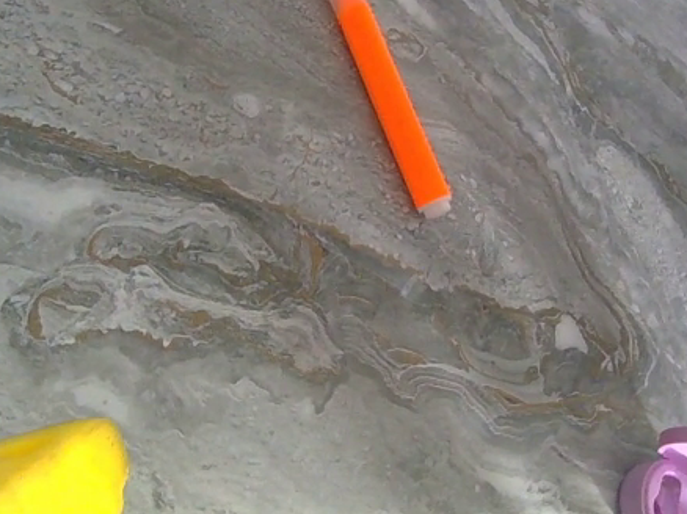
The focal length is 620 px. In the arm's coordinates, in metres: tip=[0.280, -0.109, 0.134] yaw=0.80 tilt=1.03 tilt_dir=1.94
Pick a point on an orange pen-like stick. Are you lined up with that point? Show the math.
Orange pen-like stick: at (383, 76)
Spot straight below the gripper: (196, 478)
Offset right in the picture ≈ 0.048 m
Offset up in the picture ≈ 0.161 m
Picture right, in the arm's axes = (cos(yaw), sin(yaw)) = (cos(0.80), sin(0.80)) = (0.697, 0.717)
Picture up, in the arm's axes = (-sin(yaw), cos(yaw)) = (-0.717, 0.697)
Move = offset right * picture right + offset up * picture up = 0.048 * (0.697, 0.717) + 0.161 * (-0.717, 0.697) = (-0.082, 0.147) m
Target = tip + move = (0.280, -0.109) + (-0.082, 0.147) = (0.198, 0.038) m
Distance to move = sqrt((-0.082)^2 + 0.147^2) = 0.168 m
Lined up (within 0.02 m)? 0.168 >= 0.02, so no
